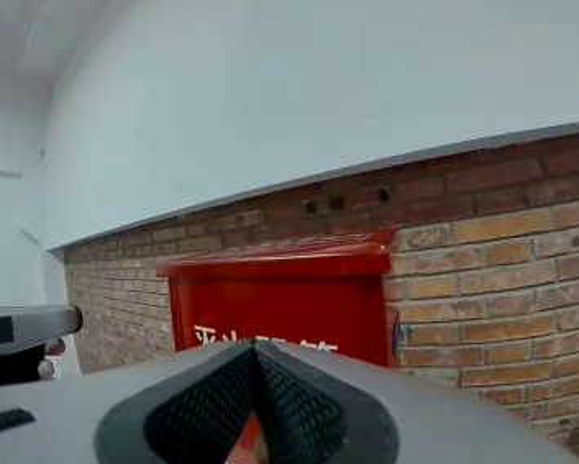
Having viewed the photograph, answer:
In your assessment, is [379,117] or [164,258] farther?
[164,258]

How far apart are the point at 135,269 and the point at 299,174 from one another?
1.000 metres

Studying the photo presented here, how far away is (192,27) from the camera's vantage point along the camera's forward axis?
70.6 centimetres

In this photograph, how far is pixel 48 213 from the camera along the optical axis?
59.23 inches

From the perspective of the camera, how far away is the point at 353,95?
493mm

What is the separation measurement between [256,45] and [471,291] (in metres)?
0.847

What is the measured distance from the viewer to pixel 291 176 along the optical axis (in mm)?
567

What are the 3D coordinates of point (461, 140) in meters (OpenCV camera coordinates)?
(0.330, -0.166, 0.409)

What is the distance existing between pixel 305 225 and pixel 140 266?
87.0 centimetres

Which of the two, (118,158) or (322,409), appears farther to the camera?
(118,158)

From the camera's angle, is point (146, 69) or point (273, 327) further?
point (146, 69)

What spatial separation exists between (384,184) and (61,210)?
1970 millimetres

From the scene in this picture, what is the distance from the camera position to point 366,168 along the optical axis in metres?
0.523

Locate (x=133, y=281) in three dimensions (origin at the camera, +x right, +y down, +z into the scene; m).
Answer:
(-0.777, 0.263, 1.102)

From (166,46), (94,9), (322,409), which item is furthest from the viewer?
(94,9)

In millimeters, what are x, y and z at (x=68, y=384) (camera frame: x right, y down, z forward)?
(-71, 53, 57)

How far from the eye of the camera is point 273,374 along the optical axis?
0.328ft

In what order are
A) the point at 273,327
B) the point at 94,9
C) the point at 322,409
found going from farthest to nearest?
the point at 94,9
the point at 273,327
the point at 322,409

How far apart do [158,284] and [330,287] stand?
0.991 meters

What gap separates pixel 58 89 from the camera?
1.541m

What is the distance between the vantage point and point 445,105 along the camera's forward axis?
416 millimetres

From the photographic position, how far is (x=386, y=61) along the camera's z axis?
17.90 inches

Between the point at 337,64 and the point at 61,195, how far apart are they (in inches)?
75.38
